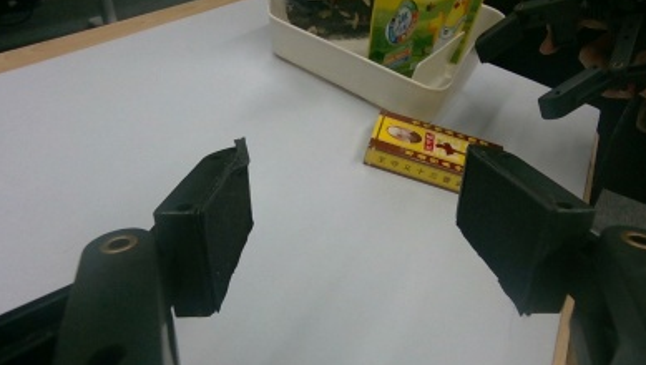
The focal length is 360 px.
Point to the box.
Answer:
(429, 150)

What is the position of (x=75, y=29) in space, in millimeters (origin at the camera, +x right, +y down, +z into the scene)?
(-1126, -700, 1669)

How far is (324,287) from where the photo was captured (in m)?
0.23

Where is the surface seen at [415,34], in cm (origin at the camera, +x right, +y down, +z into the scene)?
(9.3, -14.9, 36.0)

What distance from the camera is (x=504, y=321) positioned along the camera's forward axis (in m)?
0.23

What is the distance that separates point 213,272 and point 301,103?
1.035 feet

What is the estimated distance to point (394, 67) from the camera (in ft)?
1.24

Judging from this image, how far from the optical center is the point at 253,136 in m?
0.33

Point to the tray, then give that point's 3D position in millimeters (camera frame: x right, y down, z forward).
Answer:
(354, 67), at (32, -118, 369)

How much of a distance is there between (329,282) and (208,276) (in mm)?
168

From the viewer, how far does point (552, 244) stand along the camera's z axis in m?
0.07

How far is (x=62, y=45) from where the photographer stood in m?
0.40

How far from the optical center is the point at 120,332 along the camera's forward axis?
5.2 centimetres

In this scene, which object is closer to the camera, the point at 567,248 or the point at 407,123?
the point at 567,248

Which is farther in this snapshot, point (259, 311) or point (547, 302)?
point (259, 311)

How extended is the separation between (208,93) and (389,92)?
0.597 ft

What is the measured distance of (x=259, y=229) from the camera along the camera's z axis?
0.850 ft

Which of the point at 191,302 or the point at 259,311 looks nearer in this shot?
the point at 191,302

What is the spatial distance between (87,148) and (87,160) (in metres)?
0.01
